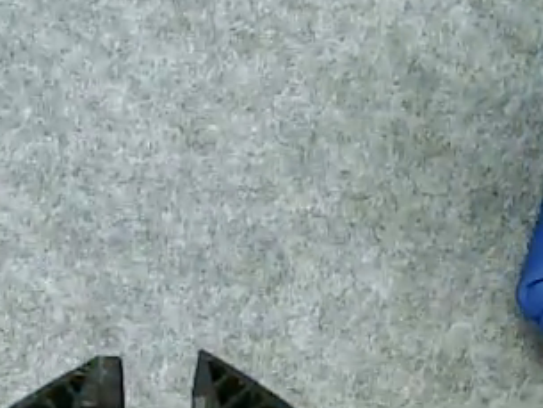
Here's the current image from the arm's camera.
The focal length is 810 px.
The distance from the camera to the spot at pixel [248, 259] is 269 mm.
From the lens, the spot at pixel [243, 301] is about 270 mm away.
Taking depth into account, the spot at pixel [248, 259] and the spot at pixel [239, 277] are 7 mm apart.
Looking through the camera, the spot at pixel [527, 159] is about 280 mm away.
